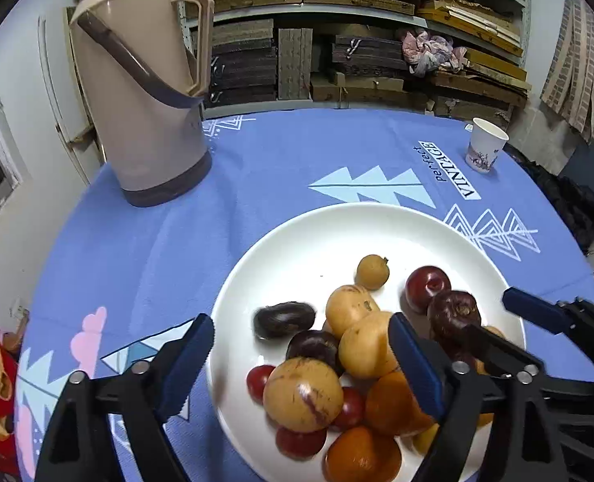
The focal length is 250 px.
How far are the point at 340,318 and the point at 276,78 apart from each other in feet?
4.110

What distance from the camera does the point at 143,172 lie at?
0.920 ft

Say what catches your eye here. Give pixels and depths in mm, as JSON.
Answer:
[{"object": "white plate", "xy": [301, 232], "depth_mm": 224}, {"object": "tall beige thermos", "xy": [146, 93], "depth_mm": 206}, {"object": "tan round fruit", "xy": [303, 395], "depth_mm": 106}, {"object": "paper cup", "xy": [484, 146], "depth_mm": 314}, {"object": "small tan fruit", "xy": [372, 271], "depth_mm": 195}, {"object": "dark oval fruit", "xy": [284, 320], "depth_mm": 156}]

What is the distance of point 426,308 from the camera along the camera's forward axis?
16.7 centimetres

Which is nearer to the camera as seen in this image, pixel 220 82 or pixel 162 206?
pixel 162 206

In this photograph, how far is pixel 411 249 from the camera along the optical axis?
0.228 metres

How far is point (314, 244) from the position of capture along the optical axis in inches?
8.99

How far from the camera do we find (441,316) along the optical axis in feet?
0.459

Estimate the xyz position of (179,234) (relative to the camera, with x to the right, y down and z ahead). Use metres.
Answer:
(-0.138, -0.009, 0.273)

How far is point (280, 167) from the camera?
349mm

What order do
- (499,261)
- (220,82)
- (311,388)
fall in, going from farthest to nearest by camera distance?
(220,82)
(499,261)
(311,388)

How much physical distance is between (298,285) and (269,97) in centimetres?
121.0

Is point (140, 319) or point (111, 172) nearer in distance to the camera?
point (140, 319)

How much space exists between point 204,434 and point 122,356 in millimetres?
109

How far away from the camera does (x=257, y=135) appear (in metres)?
0.414

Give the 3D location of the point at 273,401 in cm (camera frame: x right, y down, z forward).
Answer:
(-1.2, 8.2, 10.9)

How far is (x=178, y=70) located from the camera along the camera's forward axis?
22.8cm

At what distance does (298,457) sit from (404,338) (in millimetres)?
105
